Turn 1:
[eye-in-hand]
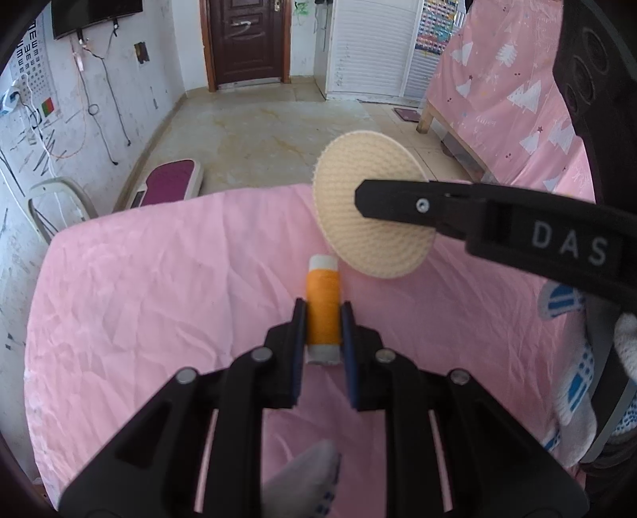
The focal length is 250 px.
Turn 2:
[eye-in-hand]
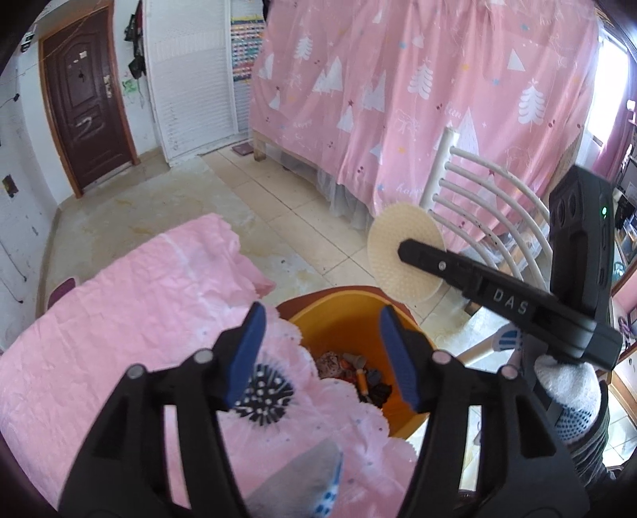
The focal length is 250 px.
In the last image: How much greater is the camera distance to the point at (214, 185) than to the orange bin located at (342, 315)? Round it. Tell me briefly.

About 131 cm further away.

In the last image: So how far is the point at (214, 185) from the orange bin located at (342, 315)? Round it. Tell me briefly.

That's roughly 168 cm.

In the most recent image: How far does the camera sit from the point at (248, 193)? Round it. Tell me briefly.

It's about 163 cm away.

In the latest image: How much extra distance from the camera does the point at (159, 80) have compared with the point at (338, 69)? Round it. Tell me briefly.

I'd say 27 cm.

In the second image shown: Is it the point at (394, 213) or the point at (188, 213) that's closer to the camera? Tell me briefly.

The point at (394, 213), I think.

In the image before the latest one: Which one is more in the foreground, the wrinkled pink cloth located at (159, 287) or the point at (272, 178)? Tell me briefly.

That would be the wrinkled pink cloth located at (159, 287).

